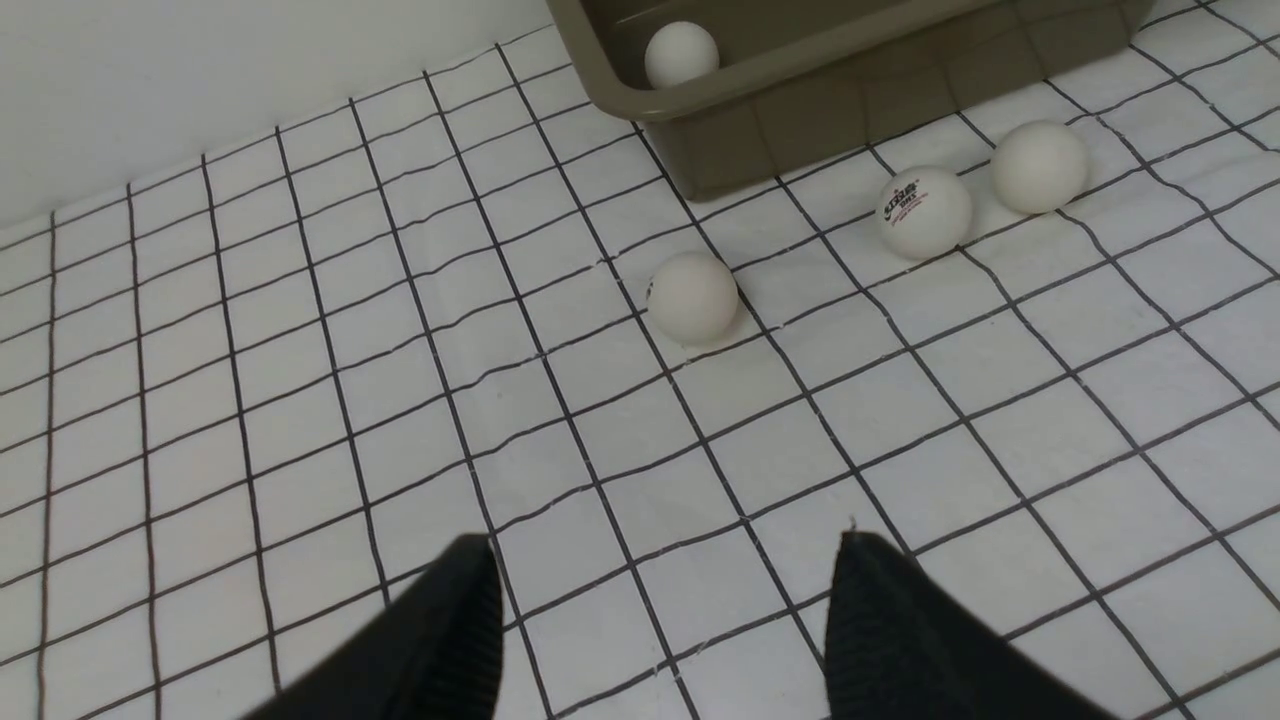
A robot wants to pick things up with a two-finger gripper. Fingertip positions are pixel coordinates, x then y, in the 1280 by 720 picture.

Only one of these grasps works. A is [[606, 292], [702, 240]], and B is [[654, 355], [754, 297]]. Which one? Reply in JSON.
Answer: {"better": "B", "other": "misses"}

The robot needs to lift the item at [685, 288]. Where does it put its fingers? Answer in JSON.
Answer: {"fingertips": [[630, 329], [762, 302]]}

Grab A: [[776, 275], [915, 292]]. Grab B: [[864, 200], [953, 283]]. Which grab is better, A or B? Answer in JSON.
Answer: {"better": "B", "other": "misses"}

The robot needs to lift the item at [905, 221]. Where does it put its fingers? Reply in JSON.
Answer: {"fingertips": [[851, 228], [992, 237]]}

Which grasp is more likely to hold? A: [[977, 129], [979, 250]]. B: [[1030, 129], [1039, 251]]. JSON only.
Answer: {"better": "B", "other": "slips"}

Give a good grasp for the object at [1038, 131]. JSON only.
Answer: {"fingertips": [[963, 176], [1107, 198]]}

